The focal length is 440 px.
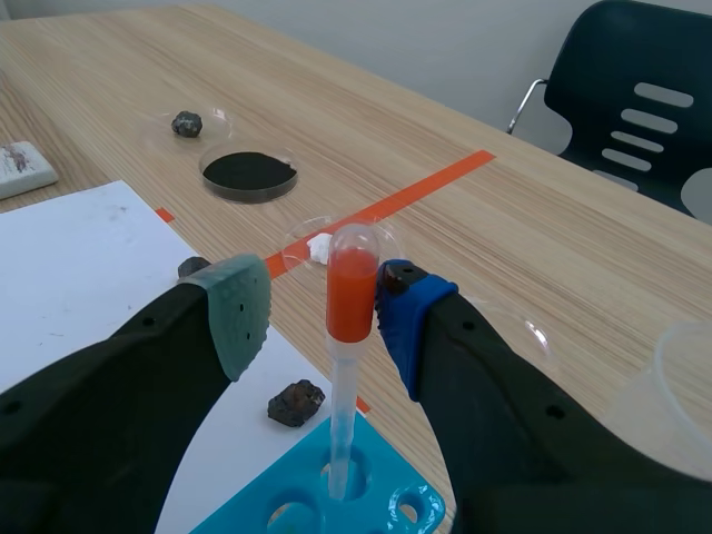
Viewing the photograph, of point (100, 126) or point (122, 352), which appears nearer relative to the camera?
point (122, 352)

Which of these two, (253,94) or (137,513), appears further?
(253,94)

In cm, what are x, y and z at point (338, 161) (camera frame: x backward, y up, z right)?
(-43.5, 10.2, -2.4)

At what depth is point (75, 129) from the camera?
1.413 ft

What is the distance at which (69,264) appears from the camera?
0.299m

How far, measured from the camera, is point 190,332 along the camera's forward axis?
8.0cm

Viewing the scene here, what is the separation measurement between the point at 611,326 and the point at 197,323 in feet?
1.011

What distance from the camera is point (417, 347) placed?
85 millimetres

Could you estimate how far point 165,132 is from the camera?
1.449ft

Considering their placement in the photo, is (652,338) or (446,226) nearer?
(652,338)

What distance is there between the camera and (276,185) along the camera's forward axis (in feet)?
1.277

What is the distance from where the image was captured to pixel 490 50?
100.5 centimetres

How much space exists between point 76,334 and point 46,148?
9.46 inches

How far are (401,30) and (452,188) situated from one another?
30.32 inches

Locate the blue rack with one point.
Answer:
[379, 505]

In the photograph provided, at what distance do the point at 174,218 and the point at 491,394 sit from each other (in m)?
0.335

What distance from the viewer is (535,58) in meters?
0.989

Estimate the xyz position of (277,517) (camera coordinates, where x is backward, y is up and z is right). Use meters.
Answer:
(-0.139, -0.081, -0.027)
